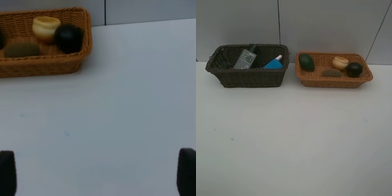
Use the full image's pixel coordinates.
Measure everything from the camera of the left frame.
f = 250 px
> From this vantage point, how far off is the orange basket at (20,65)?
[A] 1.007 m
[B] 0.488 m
[B] 0.488 m
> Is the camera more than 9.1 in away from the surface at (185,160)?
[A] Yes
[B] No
[B] No
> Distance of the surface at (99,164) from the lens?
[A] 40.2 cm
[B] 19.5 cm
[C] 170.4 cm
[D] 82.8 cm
[A] 40.2 cm
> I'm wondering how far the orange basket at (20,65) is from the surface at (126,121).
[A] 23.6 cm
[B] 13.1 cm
[A] 23.6 cm
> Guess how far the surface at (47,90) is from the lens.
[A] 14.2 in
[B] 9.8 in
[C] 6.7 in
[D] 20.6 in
[D] 20.6 in
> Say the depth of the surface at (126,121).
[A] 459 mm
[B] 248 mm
[A] 459 mm
